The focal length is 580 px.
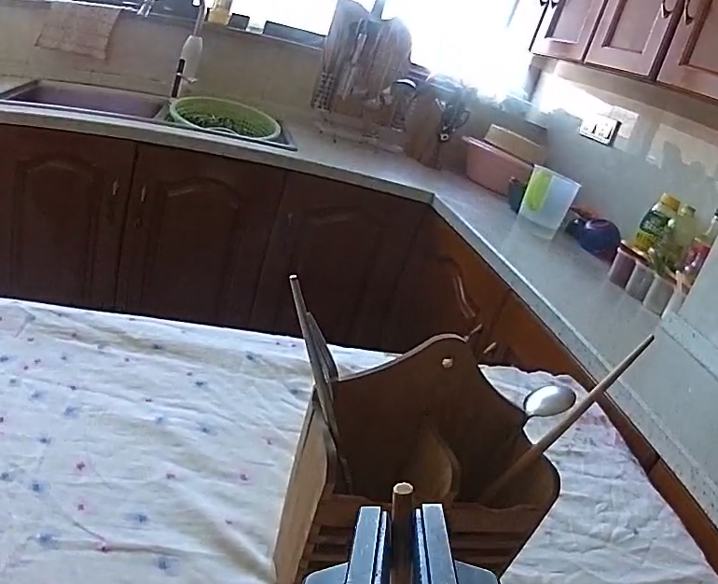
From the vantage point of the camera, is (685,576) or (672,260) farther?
(672,260)

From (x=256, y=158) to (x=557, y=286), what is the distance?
28.06 inches

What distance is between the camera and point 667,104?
1.340 m

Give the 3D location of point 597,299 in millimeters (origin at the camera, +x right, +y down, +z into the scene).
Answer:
(447, 6, 1024)

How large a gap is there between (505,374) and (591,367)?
14.9 centimetres

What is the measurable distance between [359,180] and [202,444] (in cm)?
99.9

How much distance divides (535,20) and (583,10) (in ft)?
0.778

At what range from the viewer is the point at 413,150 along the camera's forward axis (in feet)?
5.783

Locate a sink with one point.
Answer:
(86, 96)

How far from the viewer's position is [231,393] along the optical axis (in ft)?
1.699

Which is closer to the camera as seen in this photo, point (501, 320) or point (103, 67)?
point (501, 320)

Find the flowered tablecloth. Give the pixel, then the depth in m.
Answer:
(49, 491), 0.348 m

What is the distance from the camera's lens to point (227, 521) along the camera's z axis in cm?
37.9

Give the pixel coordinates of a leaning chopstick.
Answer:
[585, 403]

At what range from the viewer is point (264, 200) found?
4.347ft

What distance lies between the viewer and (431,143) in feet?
5.706

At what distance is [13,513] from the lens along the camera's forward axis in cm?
31.7

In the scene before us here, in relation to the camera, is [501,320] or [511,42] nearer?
[501,320]

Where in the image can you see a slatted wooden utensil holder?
(422, 416)

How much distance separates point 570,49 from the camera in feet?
4.619

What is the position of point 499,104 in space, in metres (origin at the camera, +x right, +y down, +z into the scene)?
(0.480, -0.674, 1.921)
